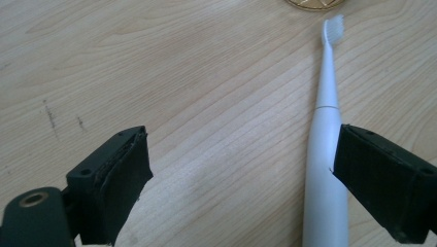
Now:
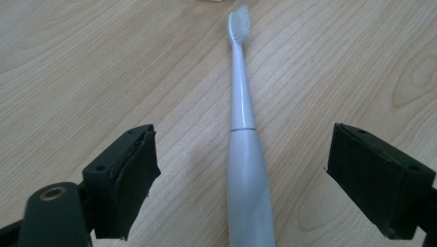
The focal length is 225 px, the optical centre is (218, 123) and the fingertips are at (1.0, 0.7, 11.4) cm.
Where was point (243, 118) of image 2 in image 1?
[330, 97]
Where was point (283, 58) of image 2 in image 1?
[362, 64]
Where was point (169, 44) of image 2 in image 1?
[267, 36]
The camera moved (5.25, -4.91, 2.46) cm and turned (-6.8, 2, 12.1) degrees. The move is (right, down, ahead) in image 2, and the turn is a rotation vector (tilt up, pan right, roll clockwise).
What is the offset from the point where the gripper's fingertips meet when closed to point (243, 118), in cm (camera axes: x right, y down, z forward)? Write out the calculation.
Same point in image 1: (330, 97)
Lens distortion: small
Without the rotation = (330, 97) rotated by (6.8, -2, -12.1) degrees = (312, 48)
Shift in y = 48 - 118 = -70 px
Pixels from centre = 48 - 123 = -75 px
Depth = (focal length * move down - pixels from centre * move ahead) / shift = (225 * (-4.91) - (-75) * 2.46) / (-70) = (-1104.75 - (-184.5)) / (-70) = -920.25 / (-70) = 13.1 cm
Right of the camera = (x - centre x) * depth / focal length = (243 - 218) * 13.1 / 225 = 1.5 cm
Down from the camera = (y - centre y) * depth / focal length = (118 - 123) * 13.1 / 225 = -0.3 cm
Offset = (right, down, depth) - fingertips = (1.5, -0.3, 13.1) - (1.0, 0.7, 11.4) = (0.5, -1.0, 1.7) cm
Would closing now pinch that exact spot? no
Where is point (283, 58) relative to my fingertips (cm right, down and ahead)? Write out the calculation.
Same point in image 1: (362, 64)
Lens distortion: small
Without the rotation = (362, 64) rotated by (6.8, -2, -12.1) degrees = (339, 7)
Shift in x = 339 - 283 = 56 px
Pixels from centre = 339 - 218 = 121 px
Depth = (focal length * move right - pixels from centre * move ahead) / shift = (225 * 5.25 - 121 * 2.46) / 56 = (1181.25 - 297.66) / 56 = 883.59 / 56 = 15.8 cm
Right of the camera = (x - centre x) * depth / focal length = (283 - 218) * 15.8 / 225 = 4.6 cm
Down from the camera = (y - centre y) * depth / focal length = (58 - 123) * 15.8 / 225 = -4.6 cm
Offset = (right, down, depth) - fingertips = (4.6, -4.6, 15.8) - (1.0, 0.7, 11.4) = (3.6, -5.3, 4.4) cm
Would closing now pinch that exact spot? no
